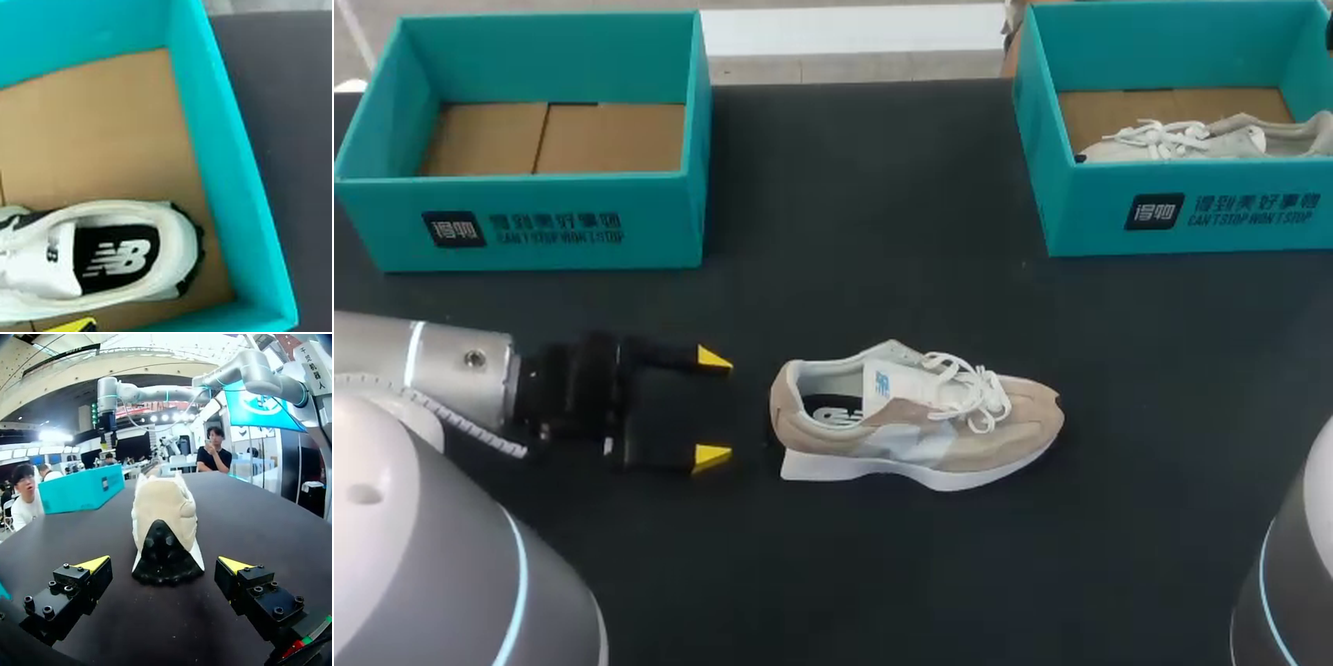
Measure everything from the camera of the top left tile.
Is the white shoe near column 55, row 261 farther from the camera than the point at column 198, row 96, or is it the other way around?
The point at column 198, row 96
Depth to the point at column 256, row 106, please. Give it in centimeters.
38.3cm
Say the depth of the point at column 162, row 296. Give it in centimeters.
29.9cm
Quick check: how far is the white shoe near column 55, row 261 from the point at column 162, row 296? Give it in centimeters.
11.4cm
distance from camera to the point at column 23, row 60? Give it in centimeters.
33.6cm
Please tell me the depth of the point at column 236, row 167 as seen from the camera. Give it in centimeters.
23.1cm
